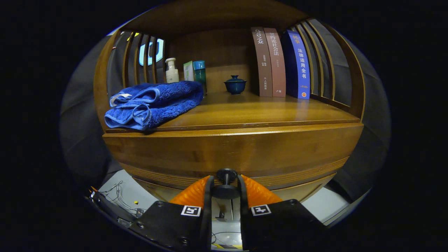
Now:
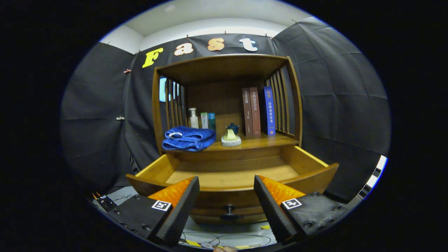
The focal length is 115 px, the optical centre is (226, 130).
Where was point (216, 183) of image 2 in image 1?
hidden
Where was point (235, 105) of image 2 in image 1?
[239, 54]
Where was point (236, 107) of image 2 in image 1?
[241, 56]
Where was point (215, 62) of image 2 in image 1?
out of view
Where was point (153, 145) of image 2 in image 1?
hidden
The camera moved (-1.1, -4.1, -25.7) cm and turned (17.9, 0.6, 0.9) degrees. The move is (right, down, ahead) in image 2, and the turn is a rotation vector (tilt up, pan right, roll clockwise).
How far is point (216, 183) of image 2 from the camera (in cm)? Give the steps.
Match in image 1: hidden, so can't triangulate
Estimated depth: about 34.5 cm
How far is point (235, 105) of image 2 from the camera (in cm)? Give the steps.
Match in image 1: (239, 54)
Lens distortion: too large to triangulate
Estimated depth: about 70.0 cm
